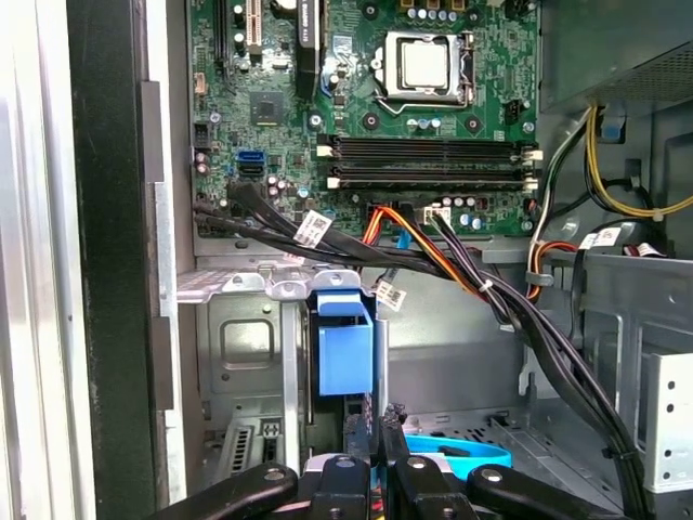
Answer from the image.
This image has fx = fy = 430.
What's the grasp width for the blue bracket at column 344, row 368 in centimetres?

Around 2.1 centimeters.

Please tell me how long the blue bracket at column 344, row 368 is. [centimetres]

Around 3.9 centimeters.

